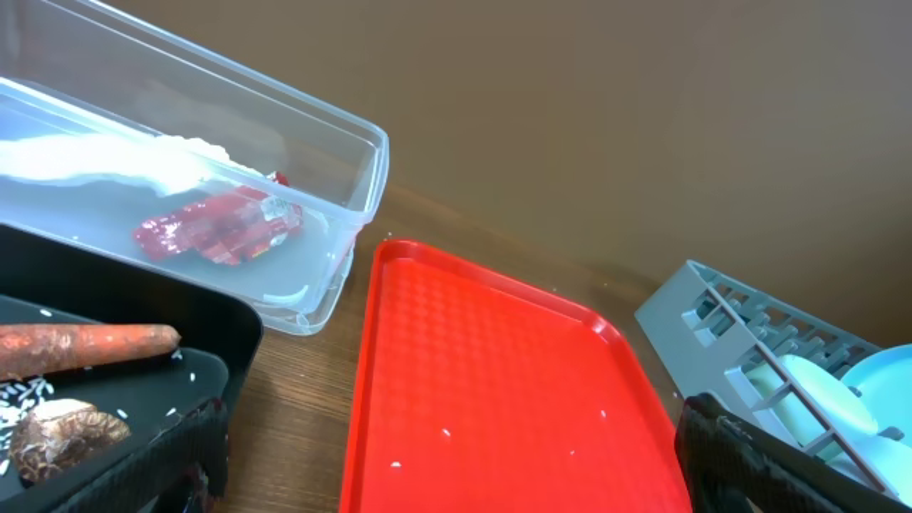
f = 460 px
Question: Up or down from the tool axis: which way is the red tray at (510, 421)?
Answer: Down.

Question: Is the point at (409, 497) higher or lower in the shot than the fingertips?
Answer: Lower.

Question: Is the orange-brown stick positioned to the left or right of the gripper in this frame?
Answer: Left.

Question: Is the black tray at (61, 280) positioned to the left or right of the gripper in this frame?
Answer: Left.

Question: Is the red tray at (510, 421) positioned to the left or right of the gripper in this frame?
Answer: Right.

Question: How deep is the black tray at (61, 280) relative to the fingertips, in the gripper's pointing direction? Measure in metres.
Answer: 0.146 meters.

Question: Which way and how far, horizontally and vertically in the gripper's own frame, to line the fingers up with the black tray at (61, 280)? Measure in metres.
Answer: 0.213 meters to the left, 0.047 meters down.

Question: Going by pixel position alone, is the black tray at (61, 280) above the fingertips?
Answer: Yes.

